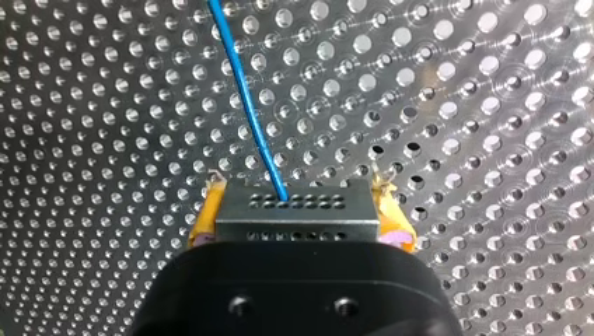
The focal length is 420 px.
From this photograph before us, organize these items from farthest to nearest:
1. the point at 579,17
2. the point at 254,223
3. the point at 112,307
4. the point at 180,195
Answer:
the point at 112,307 → the point at 180,195 → the point at 579,17 → the point at 254,223

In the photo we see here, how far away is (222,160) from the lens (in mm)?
279

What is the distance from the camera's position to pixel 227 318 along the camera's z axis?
71mm

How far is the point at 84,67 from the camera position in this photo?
28.2 cm

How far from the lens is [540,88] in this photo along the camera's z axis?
0.20 meters

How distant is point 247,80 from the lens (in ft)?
0.82

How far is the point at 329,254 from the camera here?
86 mm

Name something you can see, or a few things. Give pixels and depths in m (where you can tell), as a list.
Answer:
- blue cable (250, 105)
- connector (293, 210): 0.114 m
- perforated table (489, 105): 0.214 m

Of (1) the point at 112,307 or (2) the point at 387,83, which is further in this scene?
(1) the point at 112,307

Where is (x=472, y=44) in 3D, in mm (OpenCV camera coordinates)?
(87, -63, 206)

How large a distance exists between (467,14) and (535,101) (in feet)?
0.18

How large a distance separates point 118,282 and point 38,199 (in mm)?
95

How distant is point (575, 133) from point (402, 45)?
0.10 m

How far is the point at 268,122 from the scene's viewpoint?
257mm

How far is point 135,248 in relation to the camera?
339 mm

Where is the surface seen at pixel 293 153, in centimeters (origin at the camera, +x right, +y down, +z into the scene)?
(-0.1, -1.2, 26.0)

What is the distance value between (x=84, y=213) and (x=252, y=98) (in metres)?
0.19

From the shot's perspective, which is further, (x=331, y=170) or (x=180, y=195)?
(x=180, y=195)
